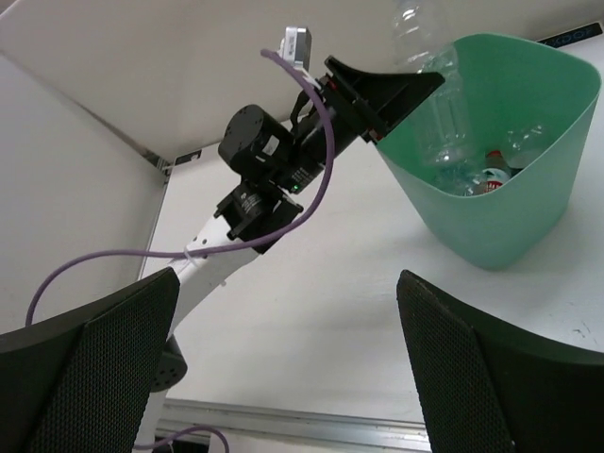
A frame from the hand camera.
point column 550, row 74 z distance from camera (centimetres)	43
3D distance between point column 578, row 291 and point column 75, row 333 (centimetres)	62
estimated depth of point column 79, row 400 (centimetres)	9
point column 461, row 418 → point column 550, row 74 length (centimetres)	49
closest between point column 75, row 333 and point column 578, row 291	point column 75, row 333
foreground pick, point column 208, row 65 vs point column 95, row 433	point column 95, row 433
